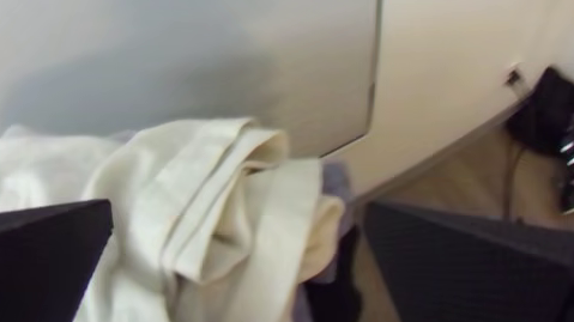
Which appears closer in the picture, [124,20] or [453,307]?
[453,307]

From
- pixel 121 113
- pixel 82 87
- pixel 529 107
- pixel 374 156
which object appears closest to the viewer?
pixel 82 87

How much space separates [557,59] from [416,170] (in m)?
0.691

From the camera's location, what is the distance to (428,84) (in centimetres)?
88.0

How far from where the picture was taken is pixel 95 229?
0.308ft

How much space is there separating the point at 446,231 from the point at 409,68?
77.1cm

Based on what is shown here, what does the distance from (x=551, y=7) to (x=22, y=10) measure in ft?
3.923

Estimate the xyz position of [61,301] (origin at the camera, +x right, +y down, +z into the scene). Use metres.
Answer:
(-0.048, 0.032, 0.077)

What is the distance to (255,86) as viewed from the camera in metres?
0.620

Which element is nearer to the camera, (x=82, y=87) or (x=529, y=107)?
(x=82, y=87)

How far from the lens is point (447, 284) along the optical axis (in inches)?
2.96

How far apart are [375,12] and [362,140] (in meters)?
0.370

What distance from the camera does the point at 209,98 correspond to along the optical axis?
23.30 inches

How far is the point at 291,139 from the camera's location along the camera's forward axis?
791mm

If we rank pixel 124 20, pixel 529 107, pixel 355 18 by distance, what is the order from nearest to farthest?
pixel 124 20, pixel 355 18, pixel 529 107

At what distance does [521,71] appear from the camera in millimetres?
1121

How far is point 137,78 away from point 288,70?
9.27 inches

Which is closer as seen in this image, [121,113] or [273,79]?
[121,113]

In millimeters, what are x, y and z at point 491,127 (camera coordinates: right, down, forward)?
(770, -103, 1405)

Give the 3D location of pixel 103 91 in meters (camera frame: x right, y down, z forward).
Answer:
(-0.235, -0.086, 0.487)

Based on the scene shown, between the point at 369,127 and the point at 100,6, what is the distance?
2.133ft

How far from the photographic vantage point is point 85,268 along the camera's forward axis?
8.9 cm

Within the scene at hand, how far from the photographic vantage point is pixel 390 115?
0.907 m
